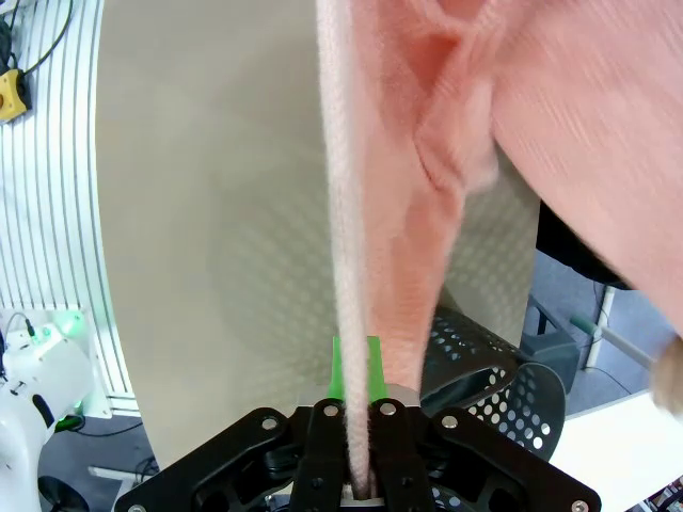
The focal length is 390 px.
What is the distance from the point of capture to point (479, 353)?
0.323m

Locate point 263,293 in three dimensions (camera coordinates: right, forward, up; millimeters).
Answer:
(-102, 486, -41)

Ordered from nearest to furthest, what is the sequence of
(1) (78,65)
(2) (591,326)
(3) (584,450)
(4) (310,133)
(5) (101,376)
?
1. (4) (310,133)
2. (1) (78,65)
3. (5) (101,376)
4. (3) (584,450)
5. (2) (591,326)

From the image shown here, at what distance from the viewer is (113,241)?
43.9cm

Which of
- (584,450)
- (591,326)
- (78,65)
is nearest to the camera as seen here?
(78,65)

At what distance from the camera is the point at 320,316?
0.505 metres

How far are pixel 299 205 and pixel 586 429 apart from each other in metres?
0.764

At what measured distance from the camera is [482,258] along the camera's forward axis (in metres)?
0.516

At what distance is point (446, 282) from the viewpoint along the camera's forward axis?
0.517m

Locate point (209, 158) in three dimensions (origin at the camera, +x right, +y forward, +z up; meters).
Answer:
(-0.159, 0.431, 0.123)

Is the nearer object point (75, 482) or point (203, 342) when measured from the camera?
point (203, 342)

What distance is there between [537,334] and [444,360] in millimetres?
1334

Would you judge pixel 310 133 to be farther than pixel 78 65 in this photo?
No

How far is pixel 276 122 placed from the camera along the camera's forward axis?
1.412 feet

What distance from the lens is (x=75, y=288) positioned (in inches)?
22.90

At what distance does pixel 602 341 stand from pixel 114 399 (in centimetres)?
208.8

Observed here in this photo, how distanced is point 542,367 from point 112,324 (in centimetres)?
67.8

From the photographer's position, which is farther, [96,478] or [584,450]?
[96,478]

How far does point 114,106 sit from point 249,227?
0.236 m

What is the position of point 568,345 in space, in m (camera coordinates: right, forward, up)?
(0.792, 1.181, -0.293)

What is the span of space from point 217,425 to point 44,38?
73.3cm

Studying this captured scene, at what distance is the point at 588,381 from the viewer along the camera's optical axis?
5.645ft

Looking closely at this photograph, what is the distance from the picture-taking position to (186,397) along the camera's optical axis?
51.3cm
